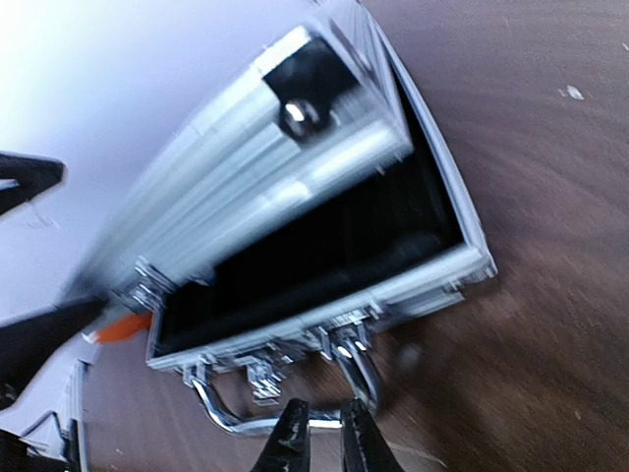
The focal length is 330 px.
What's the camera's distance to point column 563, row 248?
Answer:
Roughly 9.8 cm.
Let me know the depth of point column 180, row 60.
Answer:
Around 38.2 cm.
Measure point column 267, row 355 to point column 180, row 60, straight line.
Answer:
I'd say 41.0 cm.
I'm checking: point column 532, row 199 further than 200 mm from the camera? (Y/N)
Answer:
N
